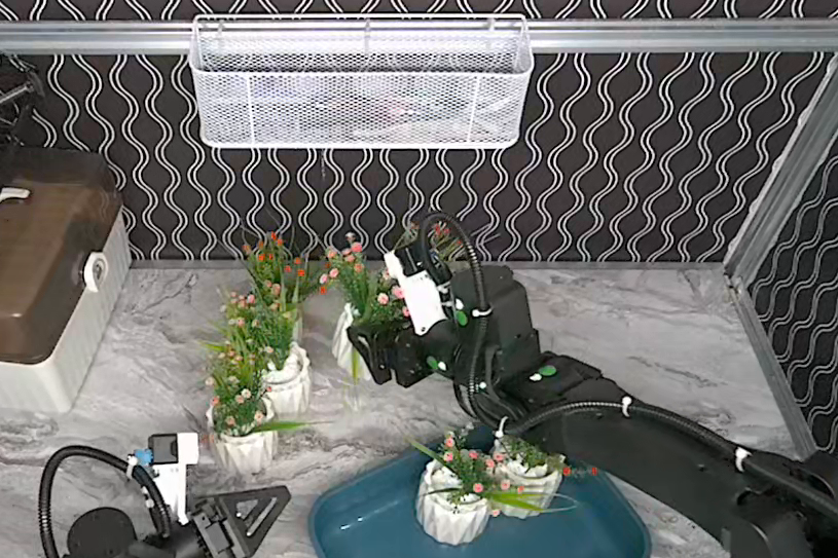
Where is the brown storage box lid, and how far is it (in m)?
(39, 245), 0.969 m
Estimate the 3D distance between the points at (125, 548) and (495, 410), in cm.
34.0
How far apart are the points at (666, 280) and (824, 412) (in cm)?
29.3
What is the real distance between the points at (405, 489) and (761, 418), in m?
0.515
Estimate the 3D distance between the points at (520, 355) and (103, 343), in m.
0.665
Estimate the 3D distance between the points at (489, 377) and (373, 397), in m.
0.406
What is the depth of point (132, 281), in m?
1.207
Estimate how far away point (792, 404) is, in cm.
112.3
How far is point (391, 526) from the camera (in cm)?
94.1
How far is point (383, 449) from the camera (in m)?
1.021
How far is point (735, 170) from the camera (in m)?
1.126
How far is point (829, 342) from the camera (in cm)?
103.5
